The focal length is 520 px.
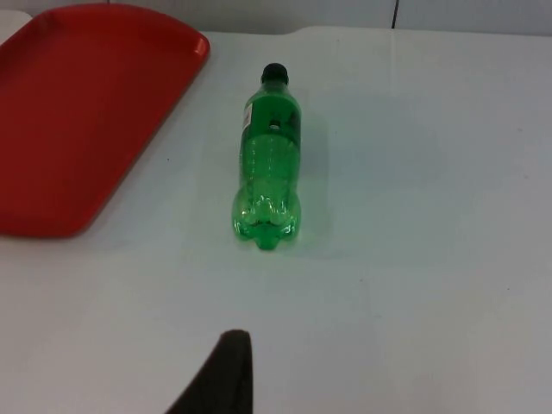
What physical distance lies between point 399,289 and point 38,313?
30.6 cm

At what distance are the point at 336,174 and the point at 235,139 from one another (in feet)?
0.402

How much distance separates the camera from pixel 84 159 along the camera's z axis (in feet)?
1.832

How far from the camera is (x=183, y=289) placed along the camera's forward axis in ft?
1.498

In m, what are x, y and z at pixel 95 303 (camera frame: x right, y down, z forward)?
(-0.152, 0.069, 0.449)

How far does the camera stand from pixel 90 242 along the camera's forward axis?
49.1cm

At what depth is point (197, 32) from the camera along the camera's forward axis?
679 millimetres

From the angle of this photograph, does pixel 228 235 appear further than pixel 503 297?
Yes

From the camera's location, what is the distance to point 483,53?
2.242 feet

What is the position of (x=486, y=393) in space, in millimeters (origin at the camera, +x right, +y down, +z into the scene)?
(157, 128, 394)

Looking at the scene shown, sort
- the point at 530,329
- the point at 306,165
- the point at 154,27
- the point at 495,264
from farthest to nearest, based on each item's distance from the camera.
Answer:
the point at 154,27
the point at 306,165
the point at 495,264
the point at 530,329

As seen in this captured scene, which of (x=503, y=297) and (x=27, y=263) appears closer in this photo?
(x=503, y=297)

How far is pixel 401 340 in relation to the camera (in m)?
0.423

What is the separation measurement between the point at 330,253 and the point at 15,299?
10.88 inches

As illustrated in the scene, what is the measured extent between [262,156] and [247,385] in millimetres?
394

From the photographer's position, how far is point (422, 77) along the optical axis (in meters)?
0.652

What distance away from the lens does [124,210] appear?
51.6 centimetres

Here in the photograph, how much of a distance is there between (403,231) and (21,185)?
1.248 ft

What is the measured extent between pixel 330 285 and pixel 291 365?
8.2 cm

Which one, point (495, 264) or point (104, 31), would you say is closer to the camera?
point (495, 264)

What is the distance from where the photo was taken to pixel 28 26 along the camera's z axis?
70.2 centimetres

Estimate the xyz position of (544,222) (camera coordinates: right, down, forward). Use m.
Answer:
(0.255, 0.000, 0.501)

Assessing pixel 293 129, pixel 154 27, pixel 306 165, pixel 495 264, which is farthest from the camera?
pixel 154 27
